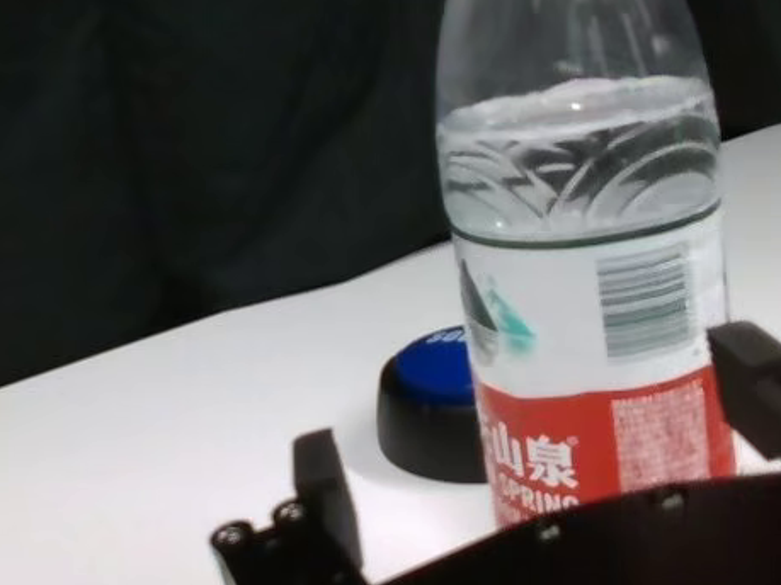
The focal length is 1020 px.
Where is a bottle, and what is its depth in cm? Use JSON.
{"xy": [577, 131], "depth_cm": 22.0}
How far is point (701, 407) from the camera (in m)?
0.241
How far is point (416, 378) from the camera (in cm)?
39.3
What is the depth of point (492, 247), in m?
0.238
